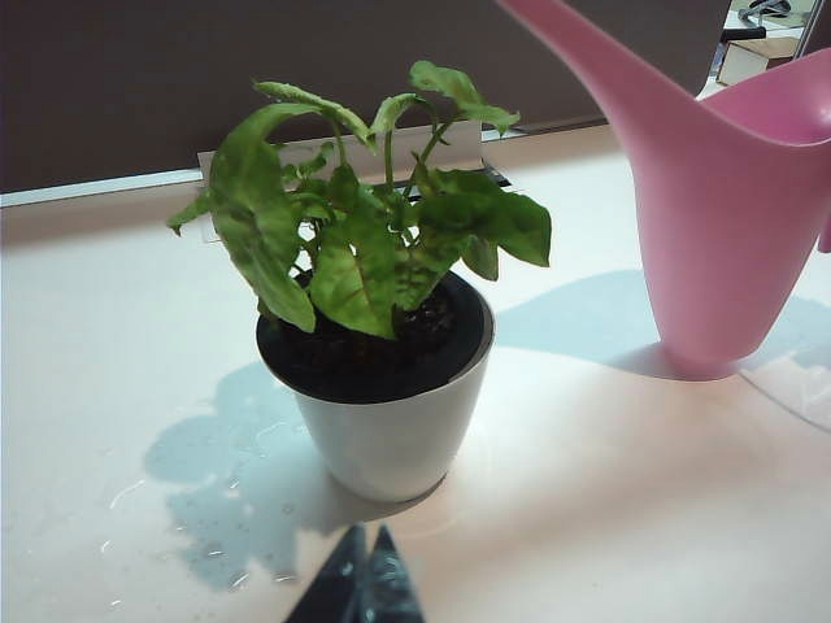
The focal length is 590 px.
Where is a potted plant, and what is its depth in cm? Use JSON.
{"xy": [370, 323], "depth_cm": 22.8}
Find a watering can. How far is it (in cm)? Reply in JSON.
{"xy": [731, 168], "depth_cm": 36.1}
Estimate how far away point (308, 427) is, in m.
0.358
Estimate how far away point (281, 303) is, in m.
0.228
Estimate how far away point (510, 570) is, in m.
0.365
